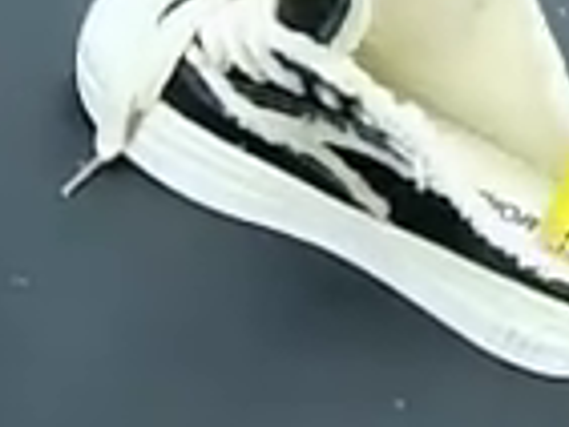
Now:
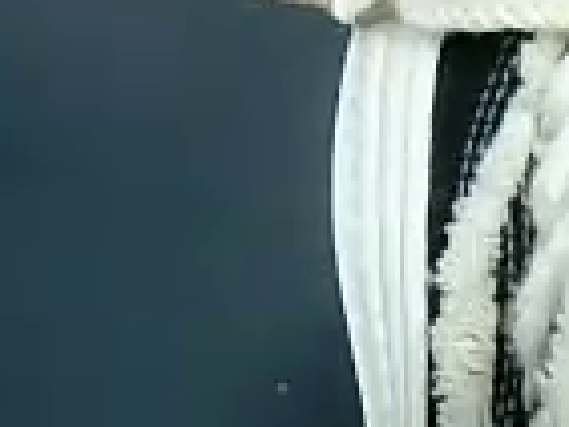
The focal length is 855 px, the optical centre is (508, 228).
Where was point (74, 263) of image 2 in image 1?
out of view
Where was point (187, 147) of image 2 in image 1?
out of view
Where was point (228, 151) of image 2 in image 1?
out of view
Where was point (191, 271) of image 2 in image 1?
out of view
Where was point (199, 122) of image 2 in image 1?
out of view
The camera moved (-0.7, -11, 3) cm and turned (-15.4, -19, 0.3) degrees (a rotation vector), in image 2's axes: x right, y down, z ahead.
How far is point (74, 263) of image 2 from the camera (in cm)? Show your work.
In image 1: out of view, so can't triangulate
Depth ~ 30.1 cm
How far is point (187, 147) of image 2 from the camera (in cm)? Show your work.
In image 1: out of view, so can't triangulate
Depth ~ 31.9 cm
